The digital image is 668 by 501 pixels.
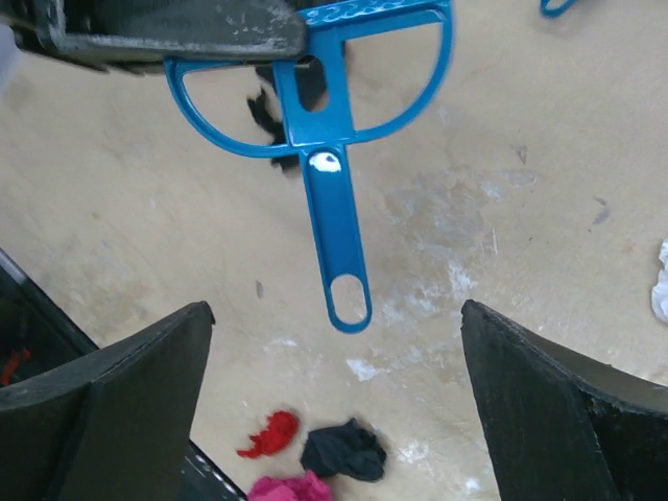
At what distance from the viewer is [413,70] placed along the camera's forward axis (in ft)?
1.249

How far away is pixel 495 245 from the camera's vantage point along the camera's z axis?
1.102 feet

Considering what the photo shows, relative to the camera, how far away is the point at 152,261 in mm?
432

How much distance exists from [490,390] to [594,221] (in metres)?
0.255

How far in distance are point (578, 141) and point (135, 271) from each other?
0.399 meters

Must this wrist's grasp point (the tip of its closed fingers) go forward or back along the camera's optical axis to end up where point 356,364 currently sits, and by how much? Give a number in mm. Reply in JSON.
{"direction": "forward", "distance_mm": 205}

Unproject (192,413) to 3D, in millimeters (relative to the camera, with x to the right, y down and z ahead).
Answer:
(-41, 47, 130)

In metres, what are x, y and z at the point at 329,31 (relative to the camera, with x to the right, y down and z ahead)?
(-0.002, -0.078, 0.163)

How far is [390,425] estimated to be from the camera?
1.106 feet

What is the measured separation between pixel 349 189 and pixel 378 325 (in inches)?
7.81

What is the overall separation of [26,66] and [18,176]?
0.455ft

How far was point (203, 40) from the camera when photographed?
6.20 inches

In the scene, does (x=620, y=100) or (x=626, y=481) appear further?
(x=620, y=100)

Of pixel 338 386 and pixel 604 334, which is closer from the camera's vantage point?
pixel 604 334

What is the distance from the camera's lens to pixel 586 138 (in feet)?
1.078

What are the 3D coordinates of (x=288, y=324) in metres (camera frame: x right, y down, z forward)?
(-0.038, 0.061, 0.377)

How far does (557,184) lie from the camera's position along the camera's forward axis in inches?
12.96

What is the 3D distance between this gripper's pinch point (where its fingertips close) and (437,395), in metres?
0.213

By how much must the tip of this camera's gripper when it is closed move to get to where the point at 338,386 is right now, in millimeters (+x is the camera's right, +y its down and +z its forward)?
(4, 79, 207)

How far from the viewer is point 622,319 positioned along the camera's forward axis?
0.988ft

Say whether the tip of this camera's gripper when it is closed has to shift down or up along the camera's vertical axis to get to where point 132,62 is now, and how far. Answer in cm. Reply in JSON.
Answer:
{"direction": "up", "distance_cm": 10.2}

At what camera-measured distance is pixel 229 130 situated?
1.408 feet

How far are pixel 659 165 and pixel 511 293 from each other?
134mm

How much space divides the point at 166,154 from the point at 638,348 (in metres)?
0.429

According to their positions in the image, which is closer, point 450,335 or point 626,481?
point 626,481

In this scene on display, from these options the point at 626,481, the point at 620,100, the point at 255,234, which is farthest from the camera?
the point at 255,234

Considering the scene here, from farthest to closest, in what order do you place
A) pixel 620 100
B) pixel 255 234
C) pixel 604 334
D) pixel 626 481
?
pixel 255 234
pixel 620 100
pixel 604 334
pixel 626 481
